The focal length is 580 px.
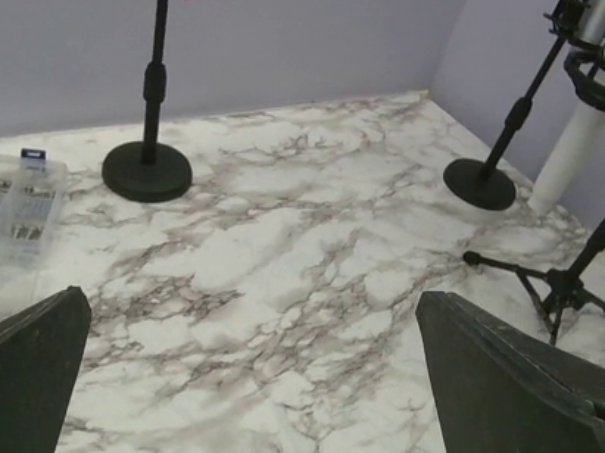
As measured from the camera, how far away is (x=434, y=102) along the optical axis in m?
1.103

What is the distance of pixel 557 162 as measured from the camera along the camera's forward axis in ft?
2.034

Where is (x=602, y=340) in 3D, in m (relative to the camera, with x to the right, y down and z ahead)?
(0.353, 0.135, 0.685)

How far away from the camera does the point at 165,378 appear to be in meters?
0.507

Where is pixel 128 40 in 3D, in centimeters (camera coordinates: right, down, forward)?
(-22.0, -23.5, 72.2)

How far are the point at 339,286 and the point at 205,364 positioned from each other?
188 millimetres

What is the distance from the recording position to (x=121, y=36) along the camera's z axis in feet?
2.340

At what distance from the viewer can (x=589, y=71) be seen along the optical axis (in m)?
0.569

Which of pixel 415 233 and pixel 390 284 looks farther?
pixel 415 233

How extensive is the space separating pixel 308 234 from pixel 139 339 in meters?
0.253

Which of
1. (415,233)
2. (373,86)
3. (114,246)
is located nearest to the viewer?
(114,246)

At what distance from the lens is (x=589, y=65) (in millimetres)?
596

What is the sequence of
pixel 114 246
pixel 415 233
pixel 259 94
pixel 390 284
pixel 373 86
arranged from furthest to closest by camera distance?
1. pixel 373 86
2. pixel 259 94
3. pixel 415 233
4. pixel 390 284
5. pixel 114 246

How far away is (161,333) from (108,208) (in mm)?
188

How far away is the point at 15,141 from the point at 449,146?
0.649 m

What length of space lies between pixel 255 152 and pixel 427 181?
25.8cm

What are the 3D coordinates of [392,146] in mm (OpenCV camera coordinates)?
(140, -125, 912)

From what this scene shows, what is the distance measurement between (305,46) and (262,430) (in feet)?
1.963

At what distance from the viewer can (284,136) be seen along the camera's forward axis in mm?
861

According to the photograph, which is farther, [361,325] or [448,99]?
[448,99]

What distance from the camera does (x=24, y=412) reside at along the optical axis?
11.2cm

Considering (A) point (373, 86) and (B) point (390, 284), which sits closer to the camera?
(B) point (390, 284)

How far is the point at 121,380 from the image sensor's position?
49.7 cm
